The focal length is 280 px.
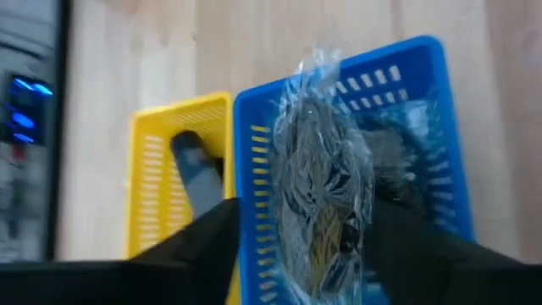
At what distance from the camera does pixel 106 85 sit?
0.373m

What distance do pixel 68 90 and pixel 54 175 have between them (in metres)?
0.140

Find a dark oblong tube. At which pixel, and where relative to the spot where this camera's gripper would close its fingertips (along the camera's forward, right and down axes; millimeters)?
(196, 174), offset (104, -70, -5)

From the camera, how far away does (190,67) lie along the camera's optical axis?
0.916 ft

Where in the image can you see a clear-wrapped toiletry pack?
[322,199]

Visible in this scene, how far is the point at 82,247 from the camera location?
0.392m

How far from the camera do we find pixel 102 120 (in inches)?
14.78

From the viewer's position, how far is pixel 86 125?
40.0cm

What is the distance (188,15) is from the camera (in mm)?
285

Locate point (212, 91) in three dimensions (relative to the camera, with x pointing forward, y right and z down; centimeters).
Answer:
(26.1, -5.8, -6.1)

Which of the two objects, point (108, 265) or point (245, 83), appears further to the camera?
point (245, 83)

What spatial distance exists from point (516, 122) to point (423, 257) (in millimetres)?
122

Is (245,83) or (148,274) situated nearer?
(148,274)

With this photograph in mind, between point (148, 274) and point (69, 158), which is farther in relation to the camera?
point (69, 158)

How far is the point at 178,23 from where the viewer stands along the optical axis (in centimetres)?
29.4

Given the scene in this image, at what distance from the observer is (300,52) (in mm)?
211

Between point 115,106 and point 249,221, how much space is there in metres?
0.300

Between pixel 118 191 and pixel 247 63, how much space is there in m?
0.240

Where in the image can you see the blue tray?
[440, 169]

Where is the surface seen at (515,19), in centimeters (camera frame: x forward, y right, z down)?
(14.2, 12.6, -7.1)
